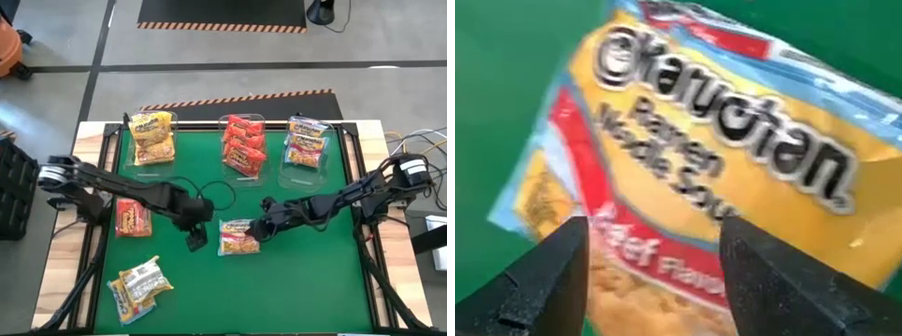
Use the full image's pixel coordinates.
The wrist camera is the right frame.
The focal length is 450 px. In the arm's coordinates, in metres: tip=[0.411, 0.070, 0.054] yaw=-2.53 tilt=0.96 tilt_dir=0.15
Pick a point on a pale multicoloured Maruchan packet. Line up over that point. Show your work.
Pale multicoloured Maruchan packet: pixel (763, 180)
Where the gripper would land: (778, 229)
Gap right in the picture ~ 0.006 m, after correcting for the viewing angle (in raw pixels, the point is left of the landing spot)
Gap up in the picture ~ 0.015 m
Picture right, in the arm's axes = (cos(yaw), sin(yaw)) = (cos(-2.53), sin(-2.53)) = (-0.819, -0.574)
Picture up, in the arm's axes = (-sin(yaw), cos(yaw)) = (0.574, -0.819)
Move = gap right * picture right + gap up * picture up = 0.006 * (-0.819, -0.574) + 0.015 * (0.574, -0.819) = (0.004, -0.016) m
New position = tip + move = (0.411, 0.070) + (0.004, -0.016) = (0.415, 0.054) m
Distance to move = sqrt(0.004**2 + (-0.016)**2) = 0.016 m
Lined up to begin with (within 0.02 m)? 0.016 < 0.02, so yes
